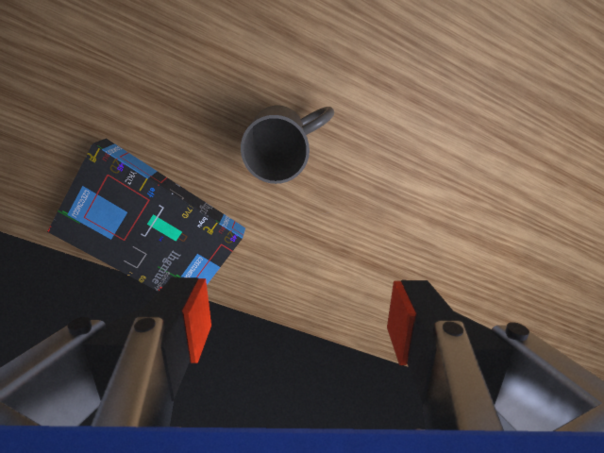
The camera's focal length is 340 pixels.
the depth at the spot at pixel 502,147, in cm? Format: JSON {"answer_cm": 44.2}
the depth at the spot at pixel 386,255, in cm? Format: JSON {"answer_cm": 50.4}
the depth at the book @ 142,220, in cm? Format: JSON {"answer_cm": 43.4}
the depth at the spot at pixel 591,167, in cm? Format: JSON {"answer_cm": 45.7}
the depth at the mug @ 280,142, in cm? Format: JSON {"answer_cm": 42.6}
